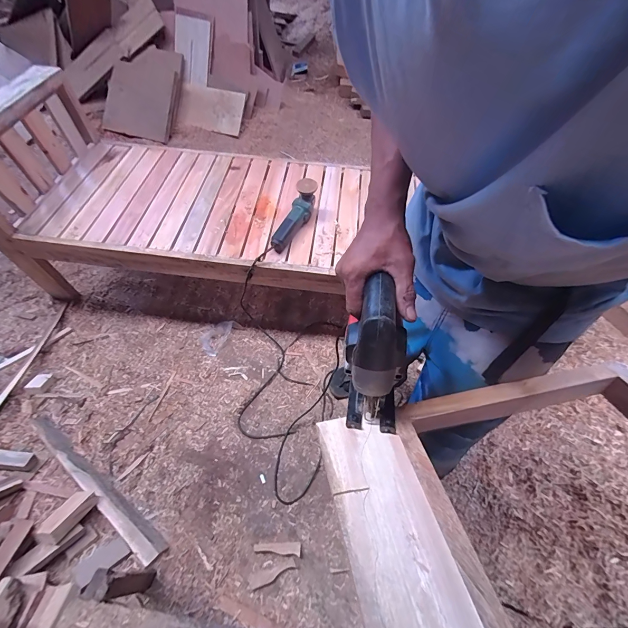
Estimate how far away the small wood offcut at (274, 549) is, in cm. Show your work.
Opposite edges: (253, 549), (301, 549)
Actual span ≈ 13.1 cm
Span in pixels = 301 − 253 = 48 px
Focal length ≈ 310 px
Depth = focal length × actual span ÷ span in pixels = 310 × 13.1 ÷ 48 = 84.6 cm
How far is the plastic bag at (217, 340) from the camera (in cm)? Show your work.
Opposite edges: (231, 321), (208, 355)
Actual span ≈ 17.2 cm
Span in pixels = √((231 − 208)² + (355 − 321)²) = 41 px
Depth = focal length × actual span ÷ span in pixels = 310 × 17.2 ÷ 41 = 130.0 cm
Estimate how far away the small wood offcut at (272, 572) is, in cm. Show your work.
Opposite edges: (248, 584), (295, 563)
Actual span ≈ 13.6 cm
Span in pixels = √((295 − 248)² + (584 − 563)²) = 51 px
Depth = focal length × actual span ÷ span in pixels = 310 × 13.6 ÷ 51 = 82.7 cm
